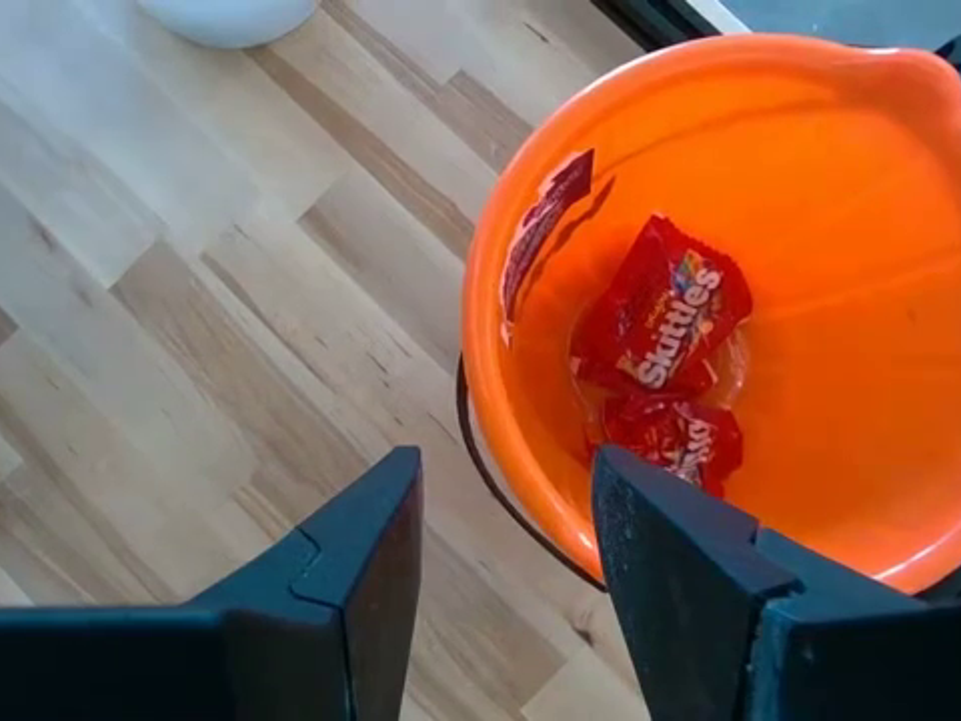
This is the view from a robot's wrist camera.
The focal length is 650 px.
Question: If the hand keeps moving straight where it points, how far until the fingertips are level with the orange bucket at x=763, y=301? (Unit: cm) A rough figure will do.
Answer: Around 19 cm.

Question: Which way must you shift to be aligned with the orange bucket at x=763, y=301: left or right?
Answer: Right.

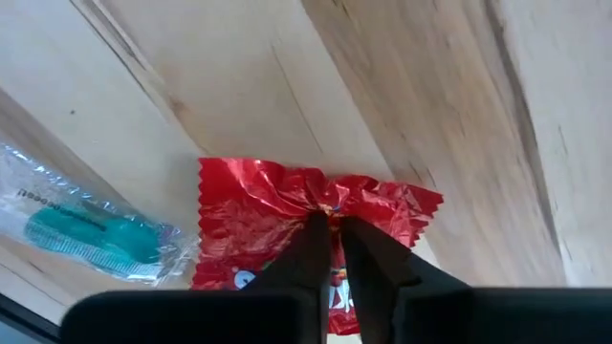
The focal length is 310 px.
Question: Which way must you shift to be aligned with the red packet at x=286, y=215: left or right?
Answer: Left.

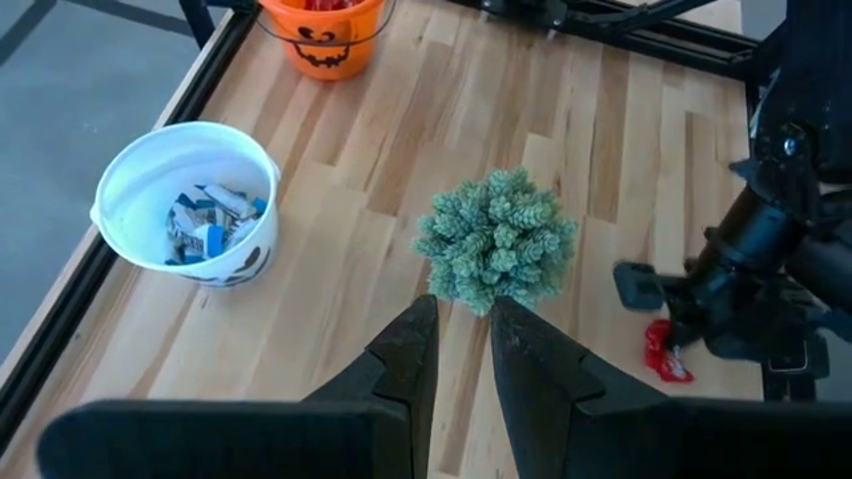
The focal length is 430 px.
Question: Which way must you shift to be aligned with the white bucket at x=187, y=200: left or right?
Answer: Left.

